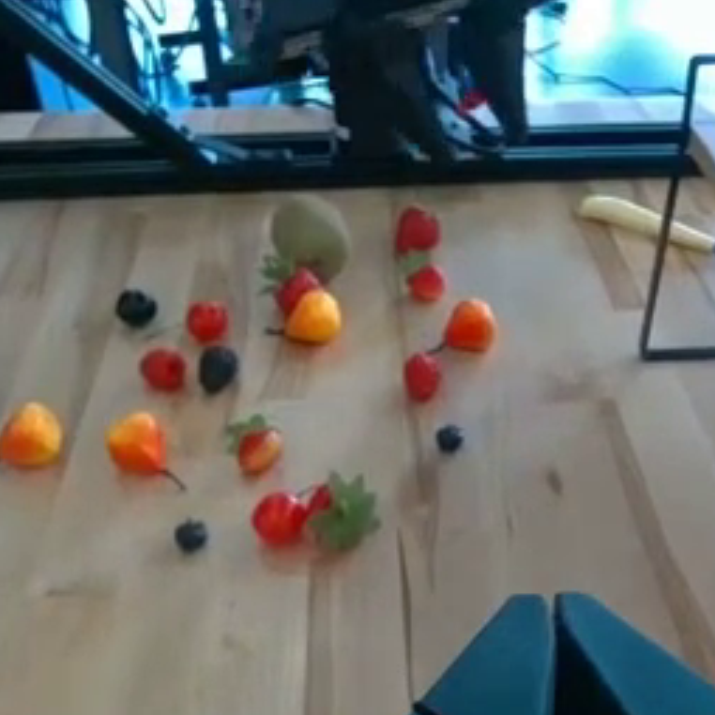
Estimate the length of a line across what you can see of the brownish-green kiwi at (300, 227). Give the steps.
Actual size ≈ 6.2 cm
Edge pixels: (273, 211), (348, 256)
Size in pixels = √((348 - 273)² + (256 - 211)²) = 87 px
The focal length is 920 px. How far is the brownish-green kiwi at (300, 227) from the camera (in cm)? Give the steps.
Distance from the camera = focal length · actual size / size in pixels = 920 · 6.2 / 87 = 65.6 cm
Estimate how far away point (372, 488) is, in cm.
47.6
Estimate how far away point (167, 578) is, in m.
0.427
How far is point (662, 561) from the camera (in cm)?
44.2
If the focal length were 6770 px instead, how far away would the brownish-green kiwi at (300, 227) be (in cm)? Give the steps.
Distance from the camera = focal length · actual size / size in pixels = 6770 · 6.2 / 87 = 482.5 cm
